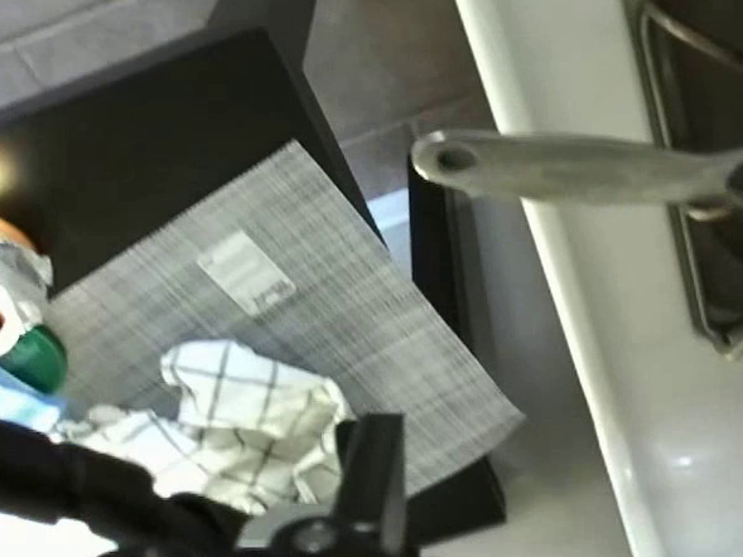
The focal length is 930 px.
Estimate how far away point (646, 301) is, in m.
0.524
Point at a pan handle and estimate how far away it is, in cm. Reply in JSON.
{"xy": [540, 168], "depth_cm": 35.1}
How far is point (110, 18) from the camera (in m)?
1.298
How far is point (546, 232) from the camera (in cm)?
48.4
